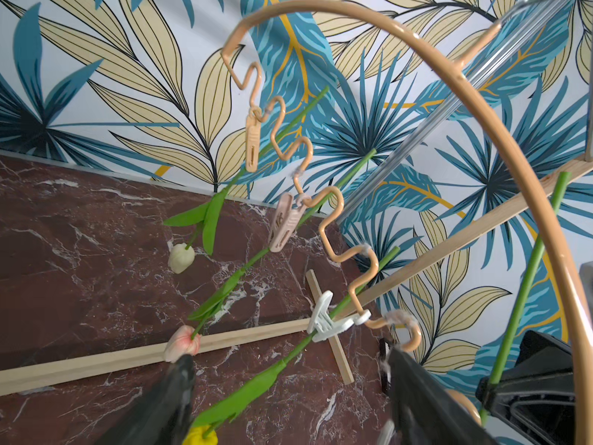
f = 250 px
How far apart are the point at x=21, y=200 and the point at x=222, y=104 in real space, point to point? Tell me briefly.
Just about 381 millimeters.

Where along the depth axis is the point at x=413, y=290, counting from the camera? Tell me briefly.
Its depth is about 824 millimeters.

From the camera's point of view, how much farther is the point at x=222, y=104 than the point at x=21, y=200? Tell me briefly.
136 millimeters farther.

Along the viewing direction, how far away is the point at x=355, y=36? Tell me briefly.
The depth is 540 millimeters.

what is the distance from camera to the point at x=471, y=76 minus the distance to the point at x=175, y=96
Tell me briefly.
238 millimeters farther.

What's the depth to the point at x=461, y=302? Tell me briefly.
About 720 millimeters from the camera.

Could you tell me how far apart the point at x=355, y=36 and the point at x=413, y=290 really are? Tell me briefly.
Somewhere around 698 millimeters.

